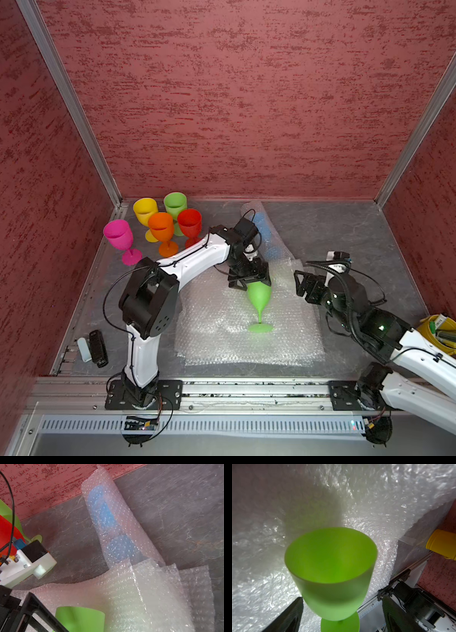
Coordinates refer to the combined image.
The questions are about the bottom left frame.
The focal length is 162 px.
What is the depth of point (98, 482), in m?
0.393
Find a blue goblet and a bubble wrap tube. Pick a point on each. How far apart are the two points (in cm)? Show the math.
Blue goblet: at (102, 514), depth ~ 34.1 cm
Bubble wrap tube: at (136, 537), depth ~ 28.4 cm
Offset in the image plane ~ 8.0 cm
Depth offset = 34.1 - 28.4 = 5.7 cm
Total distance = sqrt(offset in the image plane**2 + depth offset**2) = sqrt(8.0**2 + 5.7**2) = 9.8 cm
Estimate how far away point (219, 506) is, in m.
0.316
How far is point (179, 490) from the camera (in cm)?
38.1
